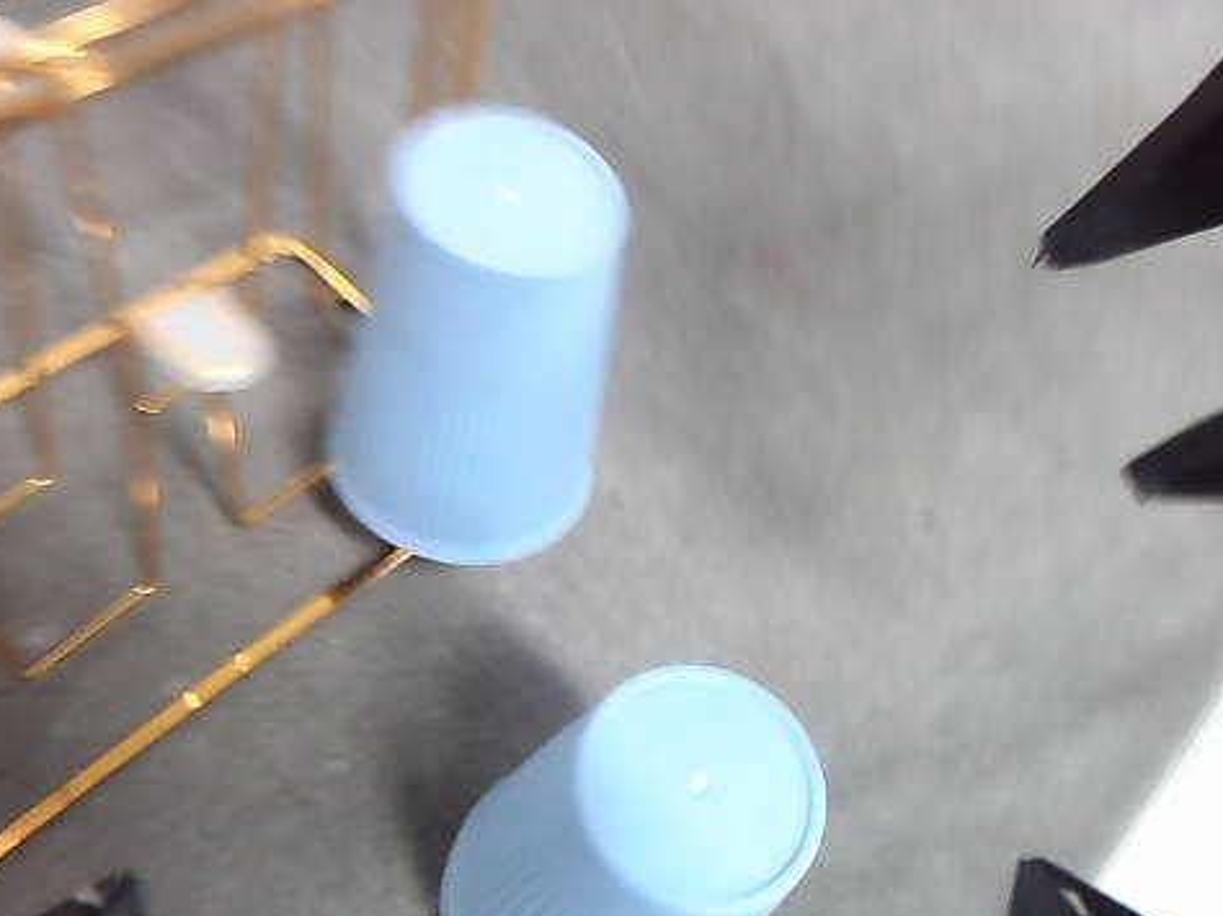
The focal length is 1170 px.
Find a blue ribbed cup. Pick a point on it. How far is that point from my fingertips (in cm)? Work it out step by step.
Where the fingertips would meet: pixel (591, 902), depth ~ 12.3 cm
Blue ribbed cup: pixel (463, 437), depth ~ 31.9 cm
Forward = object depth - fingertip depth = 31.9 - 12.3 = 19.6 cm
Right of the fingertips ~ -3.3 cm
Down from the fingertips ~ -8.0 cm
Distance = sqrt(forward**2 + right**2 + down**2) = sqrt(19.6**2 + (-3.3)**2 + (-8.0)**2) = 21.4 cm
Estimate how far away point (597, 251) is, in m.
0.289
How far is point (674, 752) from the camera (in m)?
0.218
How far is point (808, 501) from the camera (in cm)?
45.6
